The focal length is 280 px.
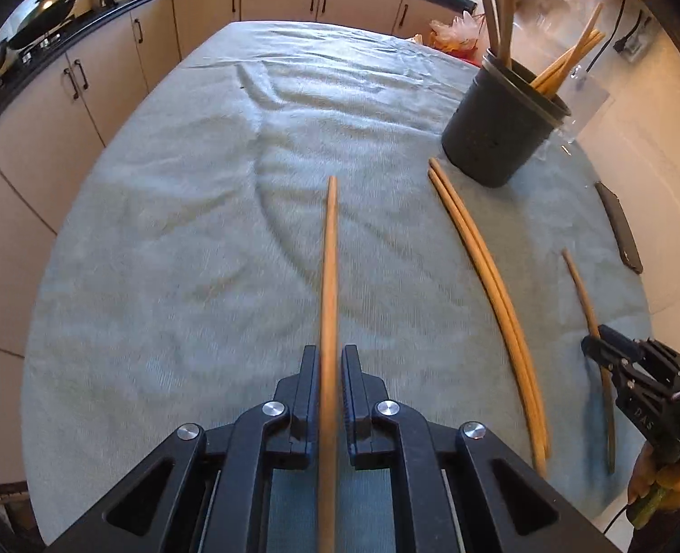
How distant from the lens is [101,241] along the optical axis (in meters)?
0.126

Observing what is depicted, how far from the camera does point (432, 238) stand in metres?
0.172

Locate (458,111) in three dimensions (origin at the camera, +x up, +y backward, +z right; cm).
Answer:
(13.6, -18.6, 9.9)

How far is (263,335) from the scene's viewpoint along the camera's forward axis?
12.8 cm

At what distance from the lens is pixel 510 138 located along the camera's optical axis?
0.160 m

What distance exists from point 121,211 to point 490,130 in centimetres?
26.4

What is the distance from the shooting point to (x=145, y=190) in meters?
0.146

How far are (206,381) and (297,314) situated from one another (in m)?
0.057

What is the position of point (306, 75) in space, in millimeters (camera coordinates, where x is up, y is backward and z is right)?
(209, -233, -32)

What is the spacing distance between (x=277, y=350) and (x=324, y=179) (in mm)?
111

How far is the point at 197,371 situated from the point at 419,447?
0.103 meters

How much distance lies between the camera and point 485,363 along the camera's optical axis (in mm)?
144

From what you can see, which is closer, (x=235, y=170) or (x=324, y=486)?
(x=324, y=486)

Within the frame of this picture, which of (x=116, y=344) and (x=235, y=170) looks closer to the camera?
(x=116, y=344)

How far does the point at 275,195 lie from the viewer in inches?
6.37

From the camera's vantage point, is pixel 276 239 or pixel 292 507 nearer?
pixel 292 507

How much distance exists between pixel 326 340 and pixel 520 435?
140 millimetres

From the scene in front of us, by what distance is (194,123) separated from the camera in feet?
0.585

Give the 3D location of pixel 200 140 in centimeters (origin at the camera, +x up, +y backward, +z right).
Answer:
(10.3, -17.2, -10.3)

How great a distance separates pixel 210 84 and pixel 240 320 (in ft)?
0.785

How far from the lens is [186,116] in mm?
181
